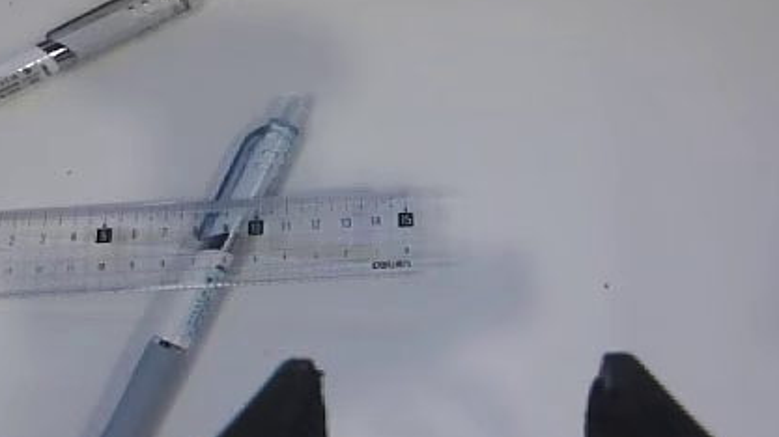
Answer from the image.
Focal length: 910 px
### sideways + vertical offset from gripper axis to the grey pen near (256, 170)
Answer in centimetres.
left by 6.3 centimetres and down by 5.0 centimetres

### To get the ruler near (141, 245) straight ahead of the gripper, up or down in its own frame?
down

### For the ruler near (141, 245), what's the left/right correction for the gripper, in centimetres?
left by 10.0 centimetres

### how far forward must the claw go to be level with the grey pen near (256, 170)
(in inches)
approx. 7.5 inches

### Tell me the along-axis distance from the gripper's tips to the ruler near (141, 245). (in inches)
approx. 6.8 inches

